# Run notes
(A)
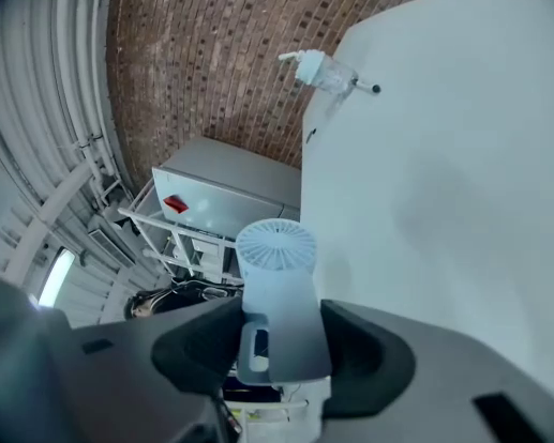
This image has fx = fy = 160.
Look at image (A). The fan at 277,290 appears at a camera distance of 9.8 cm.
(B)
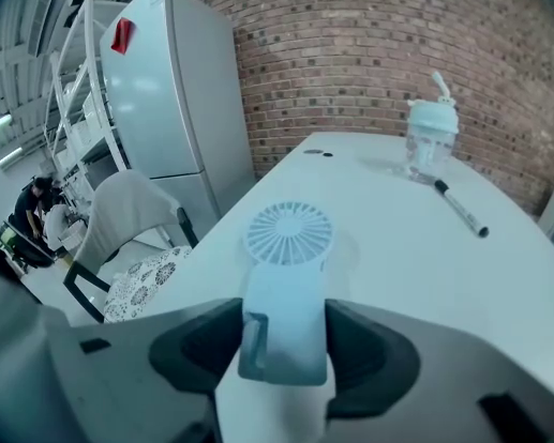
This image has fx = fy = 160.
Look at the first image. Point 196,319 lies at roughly 6.3 cm from the camera.
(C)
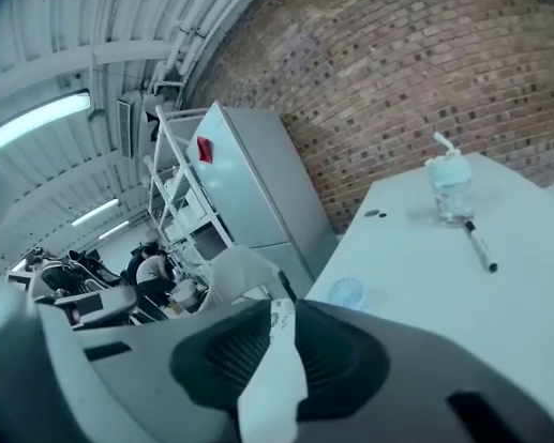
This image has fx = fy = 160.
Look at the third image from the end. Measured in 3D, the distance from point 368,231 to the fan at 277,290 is 16.0 cm.
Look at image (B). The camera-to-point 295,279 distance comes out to 10.2 cm.
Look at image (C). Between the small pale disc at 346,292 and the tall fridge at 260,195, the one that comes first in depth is the small pale disc.
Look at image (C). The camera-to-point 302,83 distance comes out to 93.9 cm.
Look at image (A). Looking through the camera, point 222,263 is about 170.3 cm away.
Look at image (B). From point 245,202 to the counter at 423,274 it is 24.0 cm.
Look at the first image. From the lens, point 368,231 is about 19.7 cm away.
